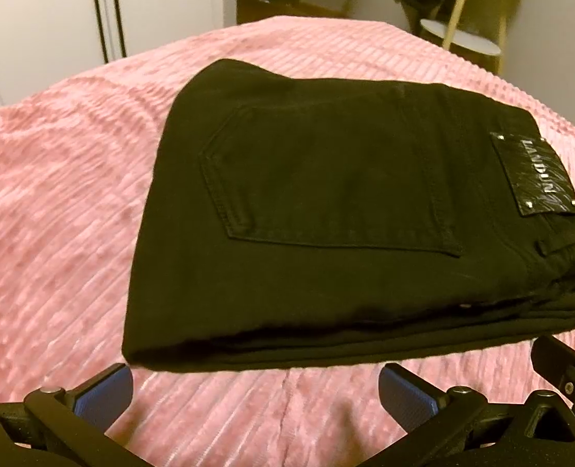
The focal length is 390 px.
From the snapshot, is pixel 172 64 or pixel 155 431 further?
pixel 172 64

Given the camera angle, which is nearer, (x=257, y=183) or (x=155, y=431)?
(x=155, y=431)

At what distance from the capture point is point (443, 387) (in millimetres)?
192

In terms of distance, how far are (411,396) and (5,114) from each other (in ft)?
1.745

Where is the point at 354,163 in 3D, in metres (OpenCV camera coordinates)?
(0.045, -0.047, 0.253)

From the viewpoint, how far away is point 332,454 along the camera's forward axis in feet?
0.544

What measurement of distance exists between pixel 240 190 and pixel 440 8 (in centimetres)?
186.0

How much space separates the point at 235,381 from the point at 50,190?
0.723ft

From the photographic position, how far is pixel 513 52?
150.6cm

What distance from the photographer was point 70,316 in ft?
0.675

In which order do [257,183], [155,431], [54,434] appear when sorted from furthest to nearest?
[257,183] > [155,431] > [54,434]

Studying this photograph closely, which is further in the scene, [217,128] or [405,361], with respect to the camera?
[217,128]

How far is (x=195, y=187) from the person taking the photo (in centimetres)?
23.5

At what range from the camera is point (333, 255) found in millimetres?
211

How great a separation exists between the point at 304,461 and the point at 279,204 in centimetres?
14.5

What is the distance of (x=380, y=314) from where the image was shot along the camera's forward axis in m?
0.183

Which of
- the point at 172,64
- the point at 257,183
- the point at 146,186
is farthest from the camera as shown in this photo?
the point at 172,64

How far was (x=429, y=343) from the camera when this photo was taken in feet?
0.660

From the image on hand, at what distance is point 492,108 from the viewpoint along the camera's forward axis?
0.293 meters

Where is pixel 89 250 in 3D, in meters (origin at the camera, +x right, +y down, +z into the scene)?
(-0.134, 0.009, 0.237)

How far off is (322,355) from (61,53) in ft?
4.074

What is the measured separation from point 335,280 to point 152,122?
244 millimetres

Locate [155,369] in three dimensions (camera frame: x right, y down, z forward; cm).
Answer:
(-7.1, 7.3, 18.9)
